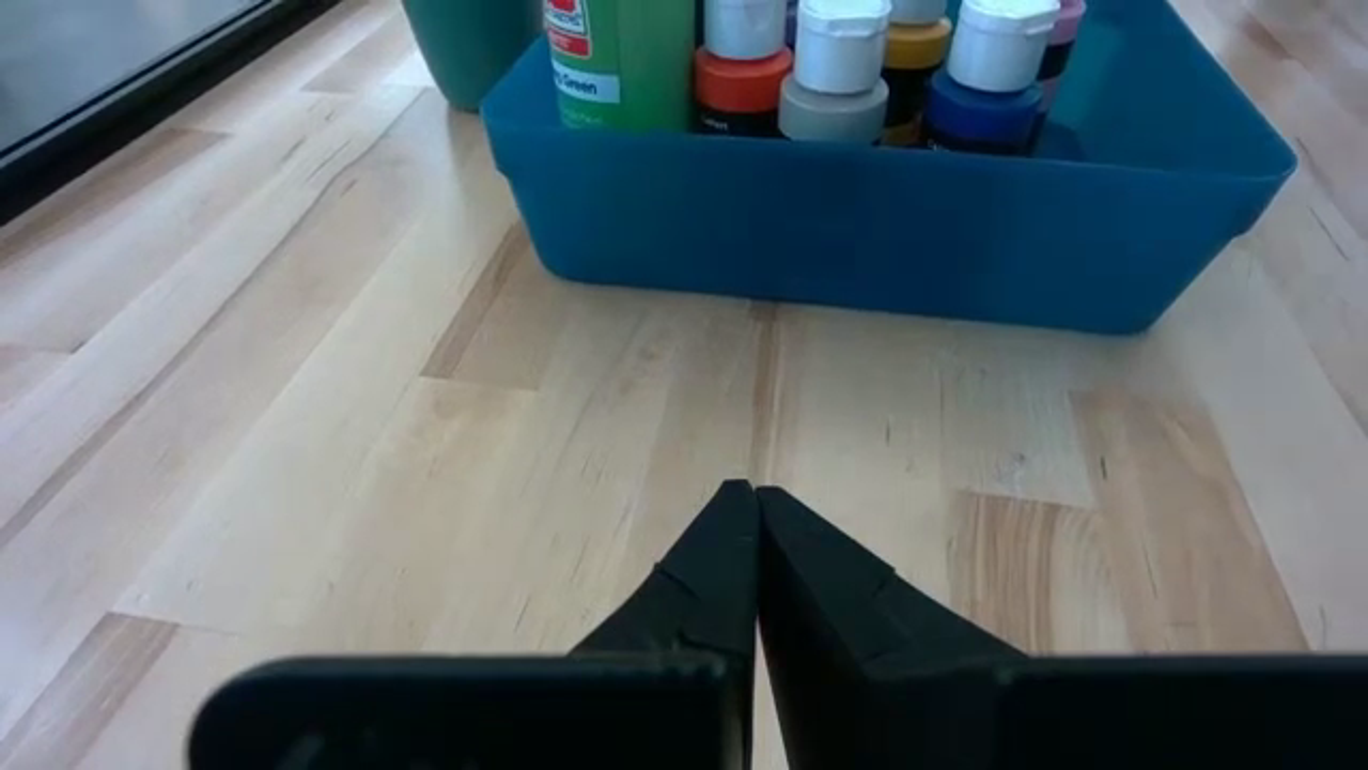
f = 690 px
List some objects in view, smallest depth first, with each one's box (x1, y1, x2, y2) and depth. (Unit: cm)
paint bottle: [778, 75, 889, 145]; 21.2 cm
paint bottle: [926, 71, 1043, 156]; 21.3 cm
paint bottle: [545, 0, 697, 133]; 21.4 cm
paint bottle: [883, 0, 953, 145]; 22.3 cm
paint bottle: [695, 47, 793, 137]; 22.9 cm
blue plastic bin: [483, 0, 1295, 334]; 27.7 cm

